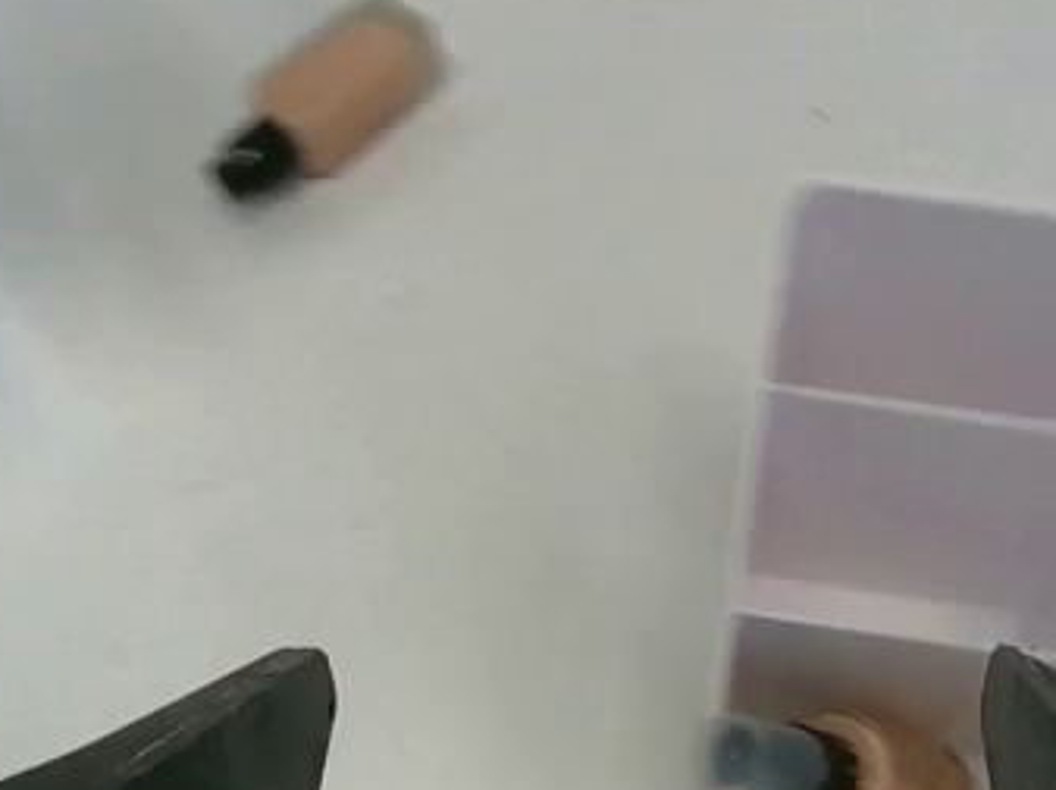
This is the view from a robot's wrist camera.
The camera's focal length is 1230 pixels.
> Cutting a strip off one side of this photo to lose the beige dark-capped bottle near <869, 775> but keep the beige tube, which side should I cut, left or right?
Right
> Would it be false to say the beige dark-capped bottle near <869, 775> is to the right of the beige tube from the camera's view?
No
